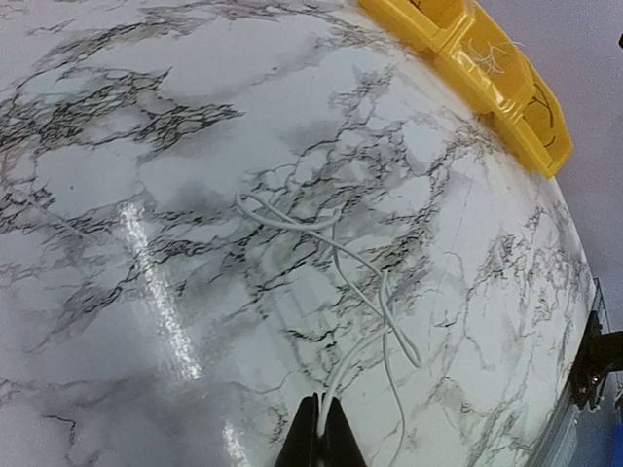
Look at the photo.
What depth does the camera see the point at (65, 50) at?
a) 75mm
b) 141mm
b)
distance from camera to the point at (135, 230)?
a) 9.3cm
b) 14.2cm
b)
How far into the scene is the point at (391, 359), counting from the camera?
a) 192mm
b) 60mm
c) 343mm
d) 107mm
a)
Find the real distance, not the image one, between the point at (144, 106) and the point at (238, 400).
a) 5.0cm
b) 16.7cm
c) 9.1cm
b)
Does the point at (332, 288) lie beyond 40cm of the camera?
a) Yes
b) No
b)
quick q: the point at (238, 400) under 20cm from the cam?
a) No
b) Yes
b)
